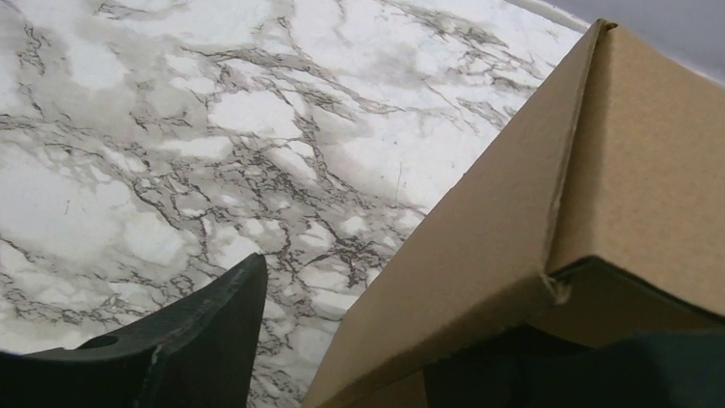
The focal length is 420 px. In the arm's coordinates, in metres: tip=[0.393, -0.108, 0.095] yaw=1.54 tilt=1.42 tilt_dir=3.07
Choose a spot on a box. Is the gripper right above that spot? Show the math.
Box: pixel (587, 239)
Going straight down, the gripper lands at: (302, 324)
Gap right in the picture: about 0.010 m
Gap up in the picture: about -0.038 m, after correcting for the viewing angle (in raw pixels, the point is above the landing spot)
Picture right, in the arm's axes = (cos(yaw), sin(yaw)) = (cos(1.54), sin(1.54)) = (0.031, 1.000)
Picture up, in the arm's axes = (-sin(yaw), cos(yaw)) = (-1.000, 0.031)
Move = gap right * picture right + gap up * picture up = 0.010 * (0.031, 1.000) + (-0.038) * (-1.000, 0.031) = (0.038, 0.009) m
Target = tip + move = (0.393, -0.108) + (0.038, 0.009) = (0.431, -0.099) m
Length of the move = sqrt(0.038^2 + 0.009^2) = 0.039 m
Lined up (within 0.02 m)? 0.039 >= 0.02, so no
